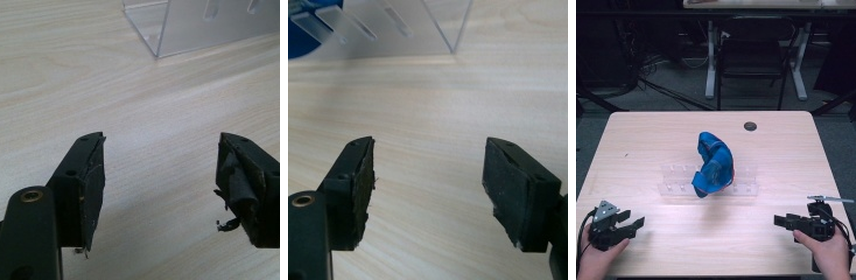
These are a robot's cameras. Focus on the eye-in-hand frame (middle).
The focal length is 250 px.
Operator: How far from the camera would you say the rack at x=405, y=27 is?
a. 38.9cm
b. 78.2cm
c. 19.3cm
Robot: c
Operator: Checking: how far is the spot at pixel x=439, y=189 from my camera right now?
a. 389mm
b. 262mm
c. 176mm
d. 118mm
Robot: c
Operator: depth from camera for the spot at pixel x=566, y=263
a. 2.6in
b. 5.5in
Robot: a
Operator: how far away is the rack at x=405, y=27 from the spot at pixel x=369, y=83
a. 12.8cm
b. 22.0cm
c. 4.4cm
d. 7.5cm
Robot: d
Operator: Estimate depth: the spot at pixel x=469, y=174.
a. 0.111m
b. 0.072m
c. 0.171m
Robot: c
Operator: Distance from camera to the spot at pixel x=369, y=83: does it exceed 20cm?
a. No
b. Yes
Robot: b
